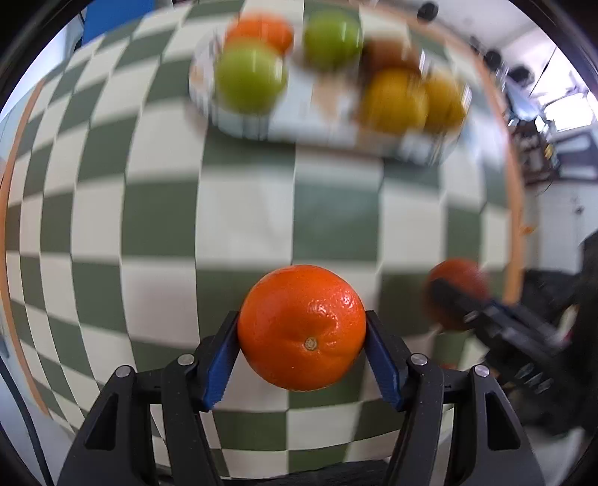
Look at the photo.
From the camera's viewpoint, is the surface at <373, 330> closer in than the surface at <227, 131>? Yes
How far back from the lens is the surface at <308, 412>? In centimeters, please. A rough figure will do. 20 cm
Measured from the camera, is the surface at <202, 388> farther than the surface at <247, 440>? No
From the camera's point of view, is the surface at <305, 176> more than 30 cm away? No
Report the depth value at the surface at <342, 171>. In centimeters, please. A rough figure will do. 19 cm
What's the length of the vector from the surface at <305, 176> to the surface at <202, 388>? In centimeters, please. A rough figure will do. 17 cm
